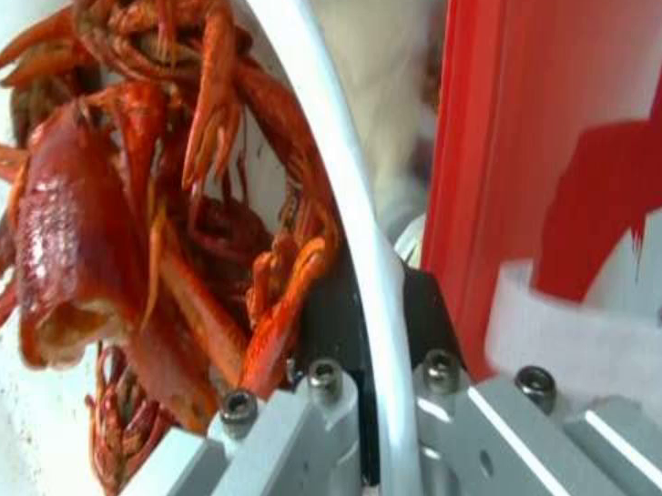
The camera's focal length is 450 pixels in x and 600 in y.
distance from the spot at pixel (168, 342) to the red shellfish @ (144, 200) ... 0.035m
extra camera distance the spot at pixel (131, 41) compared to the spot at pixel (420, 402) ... 0.050m
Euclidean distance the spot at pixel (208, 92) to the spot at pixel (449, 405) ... 0.096m
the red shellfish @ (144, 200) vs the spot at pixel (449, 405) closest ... the spot at pixel (449, 405)
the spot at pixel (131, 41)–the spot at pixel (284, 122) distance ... 0.055m
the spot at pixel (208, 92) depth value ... 0.134m
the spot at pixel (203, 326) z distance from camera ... 0.138m
